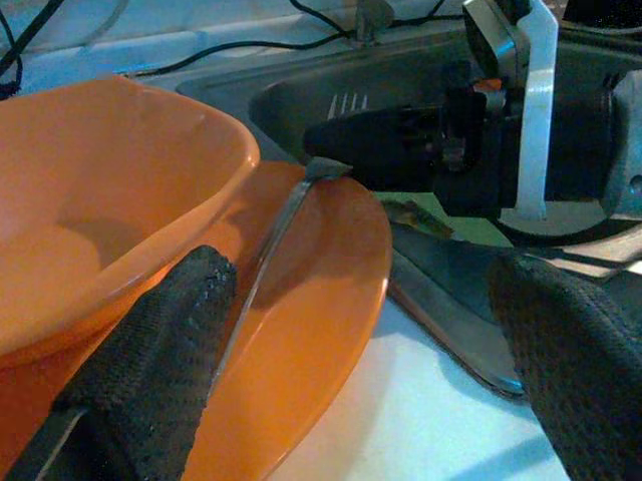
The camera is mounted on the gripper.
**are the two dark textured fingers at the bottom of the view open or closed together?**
they're open, with a wide gap between them.

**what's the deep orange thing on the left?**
a bowl

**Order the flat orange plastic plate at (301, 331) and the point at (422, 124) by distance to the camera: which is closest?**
The flat orange plastic plate at (301, 331).

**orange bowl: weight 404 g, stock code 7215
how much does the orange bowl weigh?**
the orange bowl weighs 404 g.

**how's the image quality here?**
it's a bit grainy and soft, with a bluish tint in places.

